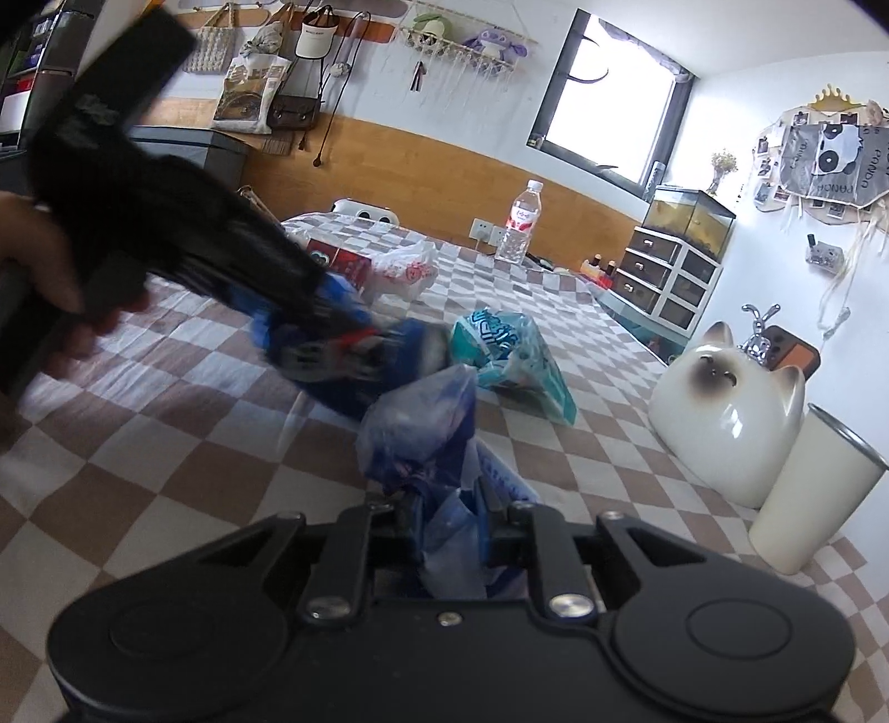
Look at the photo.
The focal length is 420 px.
**Question:** Suppose the frame gets spun around a half turn. Would the blue plastic wrapper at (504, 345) then be to the left or right of the red packet at (344, 262)?
A. left
B. right
**Answer:** A

**Question:** To set a block down between the blue plastic wrapper and the red packet at (344, 262) in the image, which side of the red packet at (344, 262) should it go on, left or right?
A. right
B. left
**Answer:** A

